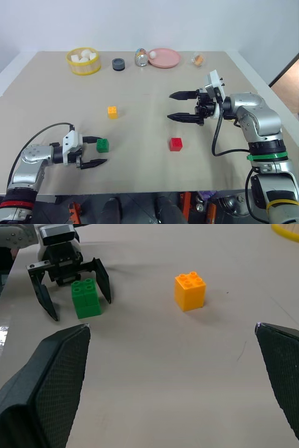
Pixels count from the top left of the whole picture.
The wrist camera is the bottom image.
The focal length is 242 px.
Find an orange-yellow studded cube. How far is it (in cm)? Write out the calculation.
Pixel: (191, 289)
Opposite edges: (190, 272), (190, 310)
Size in pixels = 310 - 272 = 38 px
Physical size: about 5.1 cm
Distance = focal length * physical size / size in pixels = 242 * 5.1 / 38 = 32.5 cm
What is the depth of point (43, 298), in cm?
31.8
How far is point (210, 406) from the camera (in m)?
0.222
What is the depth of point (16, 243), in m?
0.355
